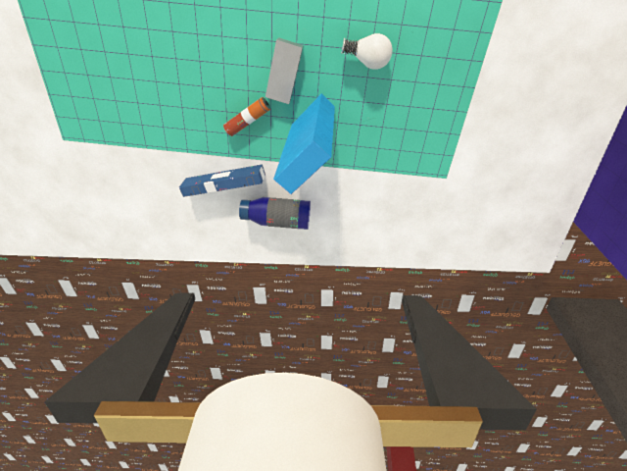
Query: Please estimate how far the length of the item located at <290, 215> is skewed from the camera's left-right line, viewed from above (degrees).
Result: About 3 degrees.
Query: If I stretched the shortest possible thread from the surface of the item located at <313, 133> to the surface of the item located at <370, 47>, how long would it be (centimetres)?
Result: About 5.3 centimeters.
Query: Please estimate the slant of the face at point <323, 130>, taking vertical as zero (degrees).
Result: About 0 degrees.
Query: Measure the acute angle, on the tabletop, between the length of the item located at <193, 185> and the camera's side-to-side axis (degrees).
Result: About 12 degrees.
